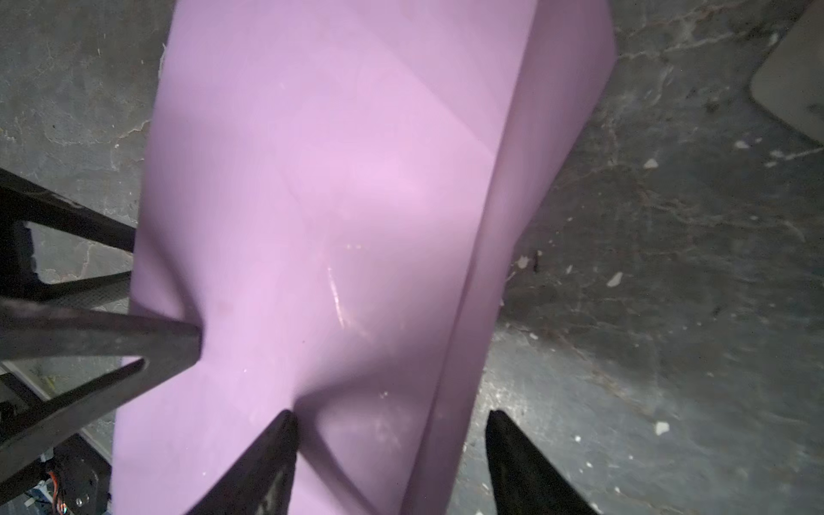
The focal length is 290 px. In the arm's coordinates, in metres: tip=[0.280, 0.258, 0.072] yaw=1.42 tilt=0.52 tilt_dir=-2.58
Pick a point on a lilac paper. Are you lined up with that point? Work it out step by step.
Lilac paper: pixel (327, 136)
Where the gripper would land: (391, 422)
Gap right in the image ≈ -0.009 m
Gap up in the image ≈ 0.081 m
Image right, in the arm's axes = (cos(yaw), sin(yaw)) = (cos(1.42), sin(1.42)) = (0.150, 0.989)
Image up, in the arm's axes = (-sin(yaw), cos(yaw)) = (-0.989, 0.150)
Move = gap right · image right + gap up · image up = -0.009 · (0.150, 0.989) + 0.081 · (-0.989, 0.150) = (-0.081, 0.003) m
Goal = tip + move = (0.280, 0.258) + (-0.081, 0.003) = (0.199, 0.261) m
Length of the move = √((-0.081)² + 0.003²) = 0.081 m
Lined up (within 0.02 m)? 0.081 ≥ 0.02, so no
